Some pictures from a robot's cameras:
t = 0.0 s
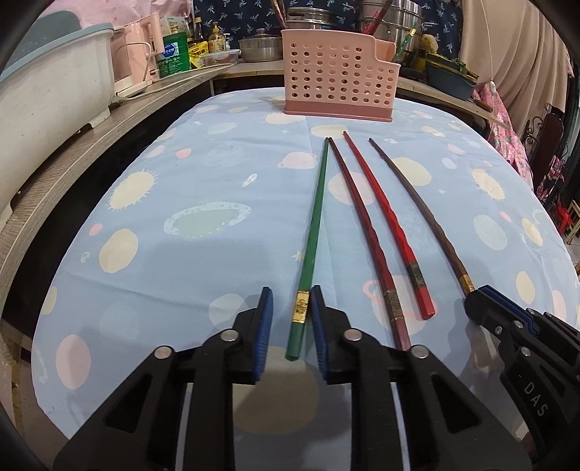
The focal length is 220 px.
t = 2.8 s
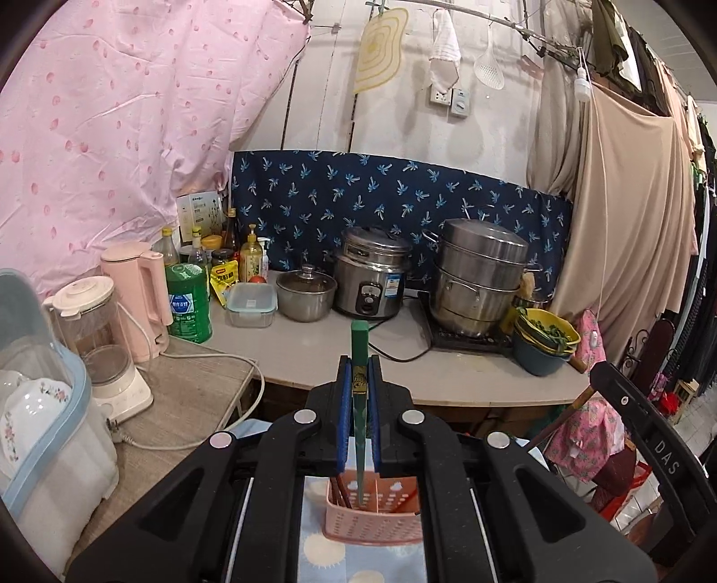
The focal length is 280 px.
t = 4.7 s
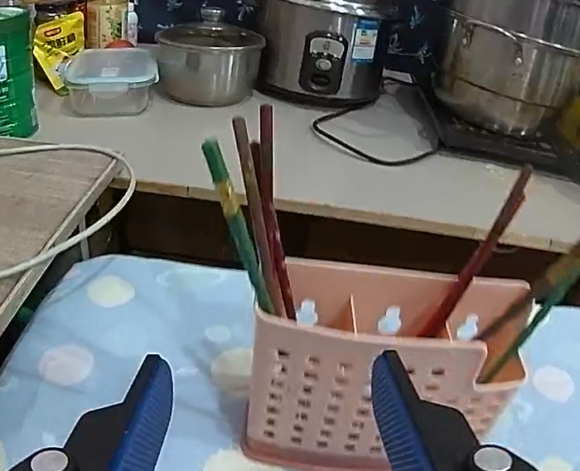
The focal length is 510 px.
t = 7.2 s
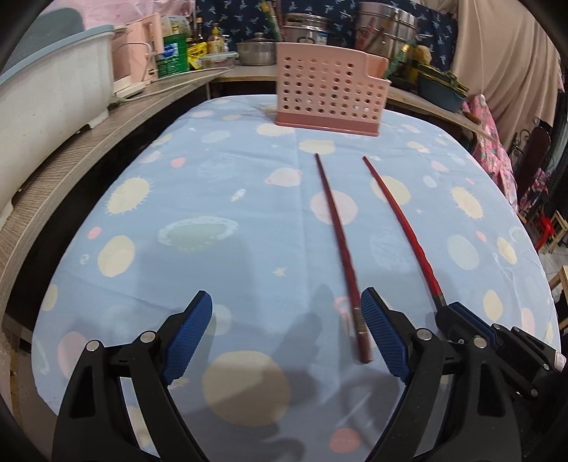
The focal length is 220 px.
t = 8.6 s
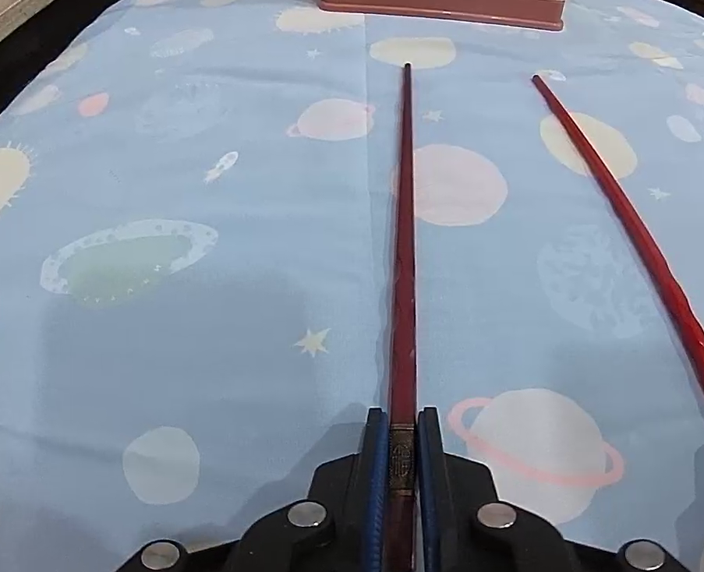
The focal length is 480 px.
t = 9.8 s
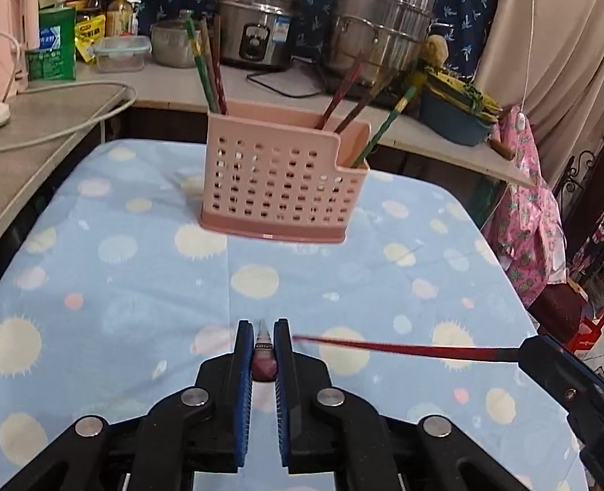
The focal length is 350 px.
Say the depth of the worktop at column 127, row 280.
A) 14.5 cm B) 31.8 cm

B

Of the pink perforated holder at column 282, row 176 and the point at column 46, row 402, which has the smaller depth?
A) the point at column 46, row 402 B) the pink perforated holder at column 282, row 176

A

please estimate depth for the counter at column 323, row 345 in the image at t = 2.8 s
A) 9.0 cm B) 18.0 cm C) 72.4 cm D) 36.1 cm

C

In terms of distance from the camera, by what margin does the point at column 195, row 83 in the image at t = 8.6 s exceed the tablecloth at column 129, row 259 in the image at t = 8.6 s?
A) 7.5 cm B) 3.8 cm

A

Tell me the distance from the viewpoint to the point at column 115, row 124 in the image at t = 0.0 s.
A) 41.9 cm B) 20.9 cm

B

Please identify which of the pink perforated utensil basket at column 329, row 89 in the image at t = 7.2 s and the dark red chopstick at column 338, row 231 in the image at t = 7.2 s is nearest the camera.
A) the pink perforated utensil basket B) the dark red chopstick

B

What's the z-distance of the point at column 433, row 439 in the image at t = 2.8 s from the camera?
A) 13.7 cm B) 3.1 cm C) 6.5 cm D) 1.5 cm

C

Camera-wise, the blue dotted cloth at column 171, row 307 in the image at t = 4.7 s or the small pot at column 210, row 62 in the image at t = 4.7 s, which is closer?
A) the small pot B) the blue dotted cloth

B

